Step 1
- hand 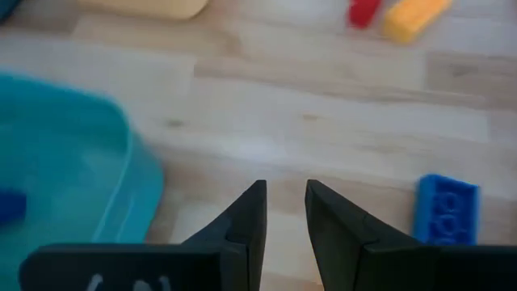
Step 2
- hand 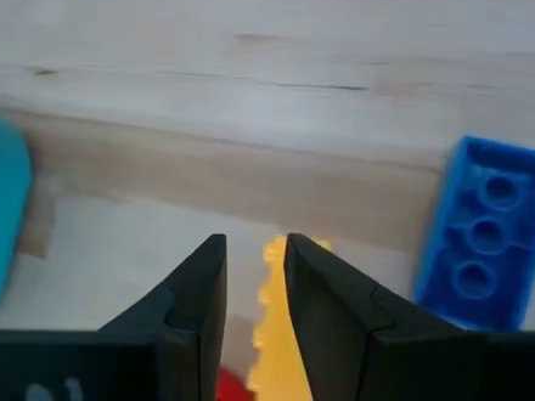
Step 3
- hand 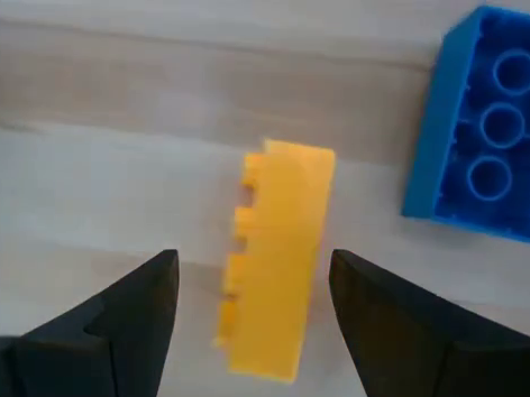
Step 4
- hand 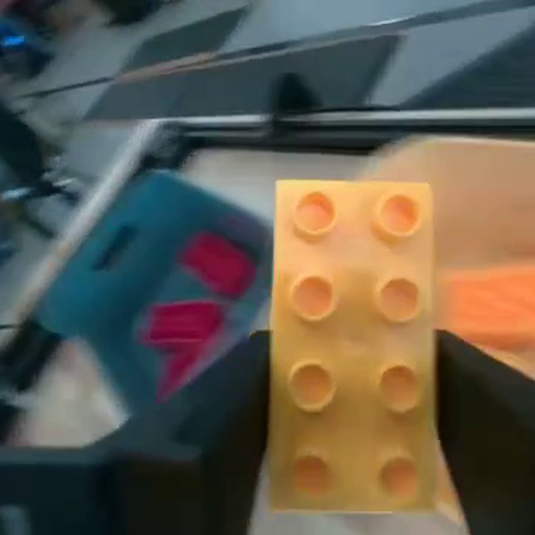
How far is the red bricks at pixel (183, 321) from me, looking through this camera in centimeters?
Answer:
34.8 centimetres
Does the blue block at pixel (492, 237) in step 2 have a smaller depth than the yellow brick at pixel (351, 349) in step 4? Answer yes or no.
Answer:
No
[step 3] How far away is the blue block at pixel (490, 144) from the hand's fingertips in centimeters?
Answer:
8.0 centimetres
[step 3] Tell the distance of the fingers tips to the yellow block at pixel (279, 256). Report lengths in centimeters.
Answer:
0.8 centimetres
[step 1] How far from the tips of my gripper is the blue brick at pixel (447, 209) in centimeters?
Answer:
14.8 centimetres
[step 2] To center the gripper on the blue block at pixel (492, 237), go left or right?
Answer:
Right
